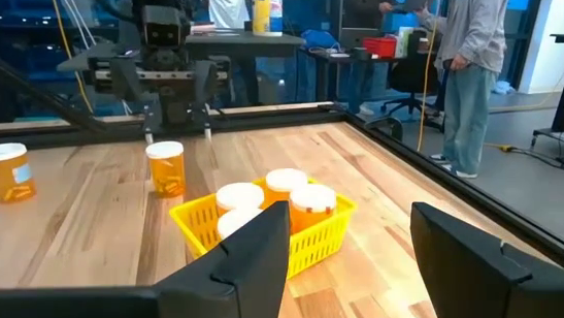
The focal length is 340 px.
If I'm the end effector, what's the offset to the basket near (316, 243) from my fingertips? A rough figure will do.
2 centimetres left, 13 centimetres down and 17 centimetres forward from the fingertips.

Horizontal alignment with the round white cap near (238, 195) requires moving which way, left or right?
Left for the round white cap near (238, 195).

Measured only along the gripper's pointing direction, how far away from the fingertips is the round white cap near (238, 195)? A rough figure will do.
Around 19 centimetres to go.

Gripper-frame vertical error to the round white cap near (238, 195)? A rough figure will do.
The up/down offset of the round white cap near (238, 195) from the tool axis, in the gripper frame, is 9 centimetres down.

